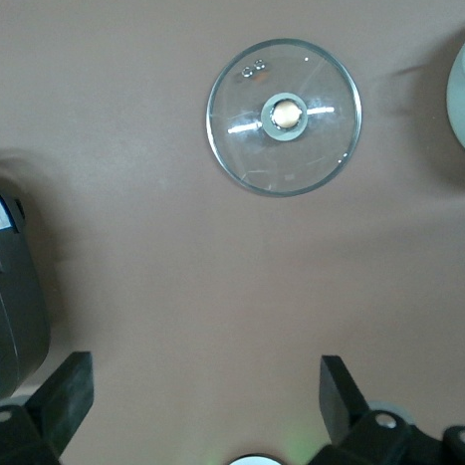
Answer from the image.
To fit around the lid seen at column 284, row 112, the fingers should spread 24.1 cm.
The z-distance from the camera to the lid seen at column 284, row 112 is 55.2 cm.
